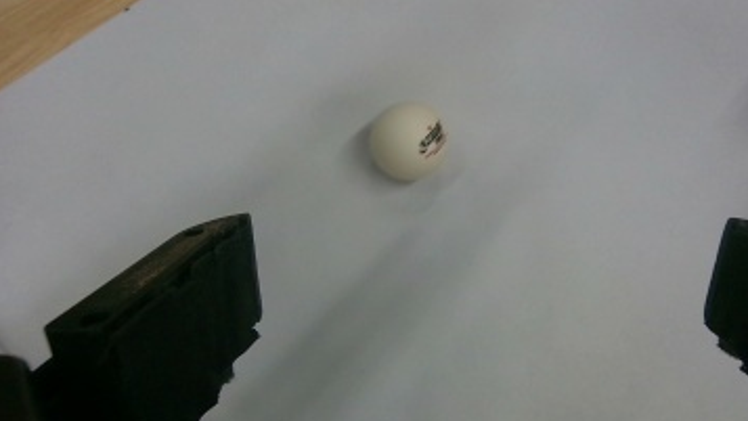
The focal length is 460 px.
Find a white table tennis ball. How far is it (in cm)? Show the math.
Position in the image: (407, 135)
Edges: (390, 107), (424, 175)
Span in the image = √((424 - 390)² + (175 - 107)²) = 76 px
Real span ≈ 3.6 cm
Depth = focal length · real span / span in the image = 460 · 3.6 / 76 = 21.8 cm
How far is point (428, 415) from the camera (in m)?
0.217
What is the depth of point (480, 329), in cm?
23.2
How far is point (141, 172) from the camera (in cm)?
23.2
